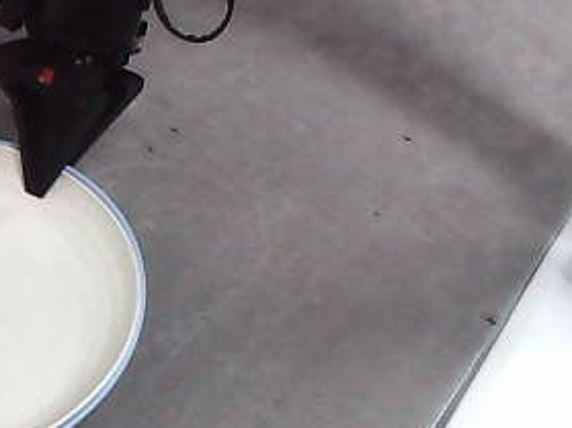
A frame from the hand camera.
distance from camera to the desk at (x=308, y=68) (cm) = 70.8
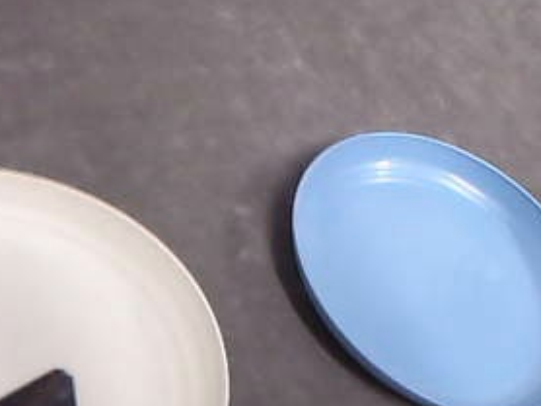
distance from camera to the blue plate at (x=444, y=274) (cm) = 52.0
